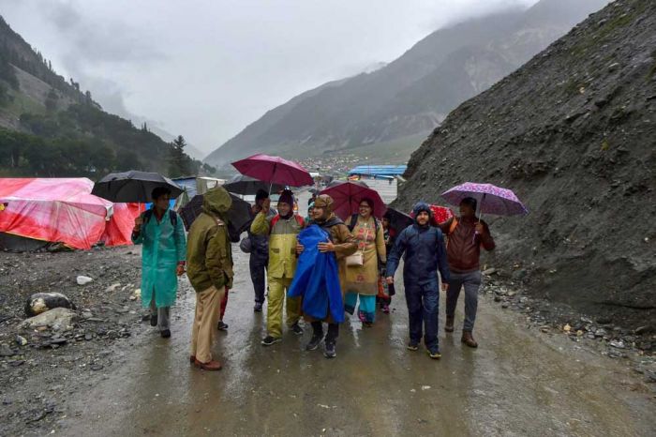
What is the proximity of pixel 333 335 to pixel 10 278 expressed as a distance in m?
7.92

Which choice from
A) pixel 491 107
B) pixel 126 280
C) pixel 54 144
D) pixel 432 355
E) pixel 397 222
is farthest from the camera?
pixel 54 144

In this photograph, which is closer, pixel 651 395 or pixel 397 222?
pixel 651 395

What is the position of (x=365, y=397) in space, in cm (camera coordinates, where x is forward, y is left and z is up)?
(366, -34, -166)

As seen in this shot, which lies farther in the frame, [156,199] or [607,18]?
[607,18]

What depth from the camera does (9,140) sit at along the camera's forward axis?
183 ft

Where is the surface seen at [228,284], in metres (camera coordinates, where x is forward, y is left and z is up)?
(4.25, 1.07, -0.71)

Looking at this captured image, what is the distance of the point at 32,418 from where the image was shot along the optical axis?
10.6 ft

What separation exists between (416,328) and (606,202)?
174 inches

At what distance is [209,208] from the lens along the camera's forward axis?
12.9 ft

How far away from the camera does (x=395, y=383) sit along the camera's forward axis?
391 cm

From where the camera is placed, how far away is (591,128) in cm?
821

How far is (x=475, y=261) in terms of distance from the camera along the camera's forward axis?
4758mm

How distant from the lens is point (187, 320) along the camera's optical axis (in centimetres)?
561

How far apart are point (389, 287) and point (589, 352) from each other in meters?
2.48

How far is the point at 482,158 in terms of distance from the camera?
1255 cm

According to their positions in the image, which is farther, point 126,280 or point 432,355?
point 126,280

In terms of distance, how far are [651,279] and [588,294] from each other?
2.63 ft

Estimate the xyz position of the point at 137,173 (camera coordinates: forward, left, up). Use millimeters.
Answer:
(4938, 2387, 557)

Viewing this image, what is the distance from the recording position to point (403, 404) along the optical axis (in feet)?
11.6

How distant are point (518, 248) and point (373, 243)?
4044 mm

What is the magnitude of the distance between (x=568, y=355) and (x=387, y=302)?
94.6 inches

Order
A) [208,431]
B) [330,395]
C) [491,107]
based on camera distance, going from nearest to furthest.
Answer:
[208,431] → [330,395] → [491,107]
